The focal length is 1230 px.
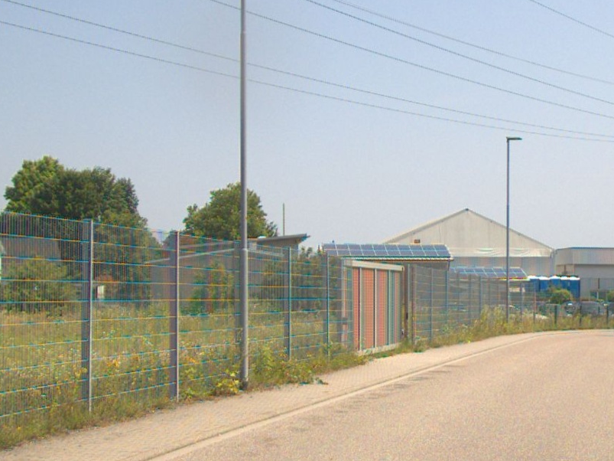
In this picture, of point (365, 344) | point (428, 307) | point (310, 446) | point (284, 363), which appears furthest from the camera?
point (428, 307)

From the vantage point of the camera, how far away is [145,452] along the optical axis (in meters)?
11.3

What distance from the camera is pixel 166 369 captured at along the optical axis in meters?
15.5

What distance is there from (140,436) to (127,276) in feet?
8.16

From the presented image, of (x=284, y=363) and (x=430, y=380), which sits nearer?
(x=284, y=363)

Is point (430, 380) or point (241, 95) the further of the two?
point (430, 380)

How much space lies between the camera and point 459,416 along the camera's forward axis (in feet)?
49.6

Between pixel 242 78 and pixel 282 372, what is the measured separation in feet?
14.6

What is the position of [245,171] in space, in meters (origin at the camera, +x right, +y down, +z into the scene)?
(-0.88, -0.80, 18.06)

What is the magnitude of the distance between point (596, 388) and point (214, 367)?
255 inches

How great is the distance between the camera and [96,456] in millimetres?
11035

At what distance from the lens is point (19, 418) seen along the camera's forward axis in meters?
12.4

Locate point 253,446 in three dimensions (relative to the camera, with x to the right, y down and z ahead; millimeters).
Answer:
(-522, 2021, 12153)

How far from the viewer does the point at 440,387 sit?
19.5m

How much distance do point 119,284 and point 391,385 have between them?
678 cm

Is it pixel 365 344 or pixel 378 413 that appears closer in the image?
pixel 378 413

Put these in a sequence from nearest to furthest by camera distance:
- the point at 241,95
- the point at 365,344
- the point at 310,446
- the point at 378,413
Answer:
the point at 310,446
the point at 378,413
the point at 241,95
the point at 365,344

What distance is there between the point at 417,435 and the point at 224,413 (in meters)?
2.70

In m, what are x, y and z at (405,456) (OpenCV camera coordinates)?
(0.92, 2.01, 11.45)

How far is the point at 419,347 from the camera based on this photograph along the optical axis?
101 feet

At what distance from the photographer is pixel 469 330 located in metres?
38.7

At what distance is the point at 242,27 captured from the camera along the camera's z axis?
59.6ft

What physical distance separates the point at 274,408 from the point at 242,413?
2.25 ft
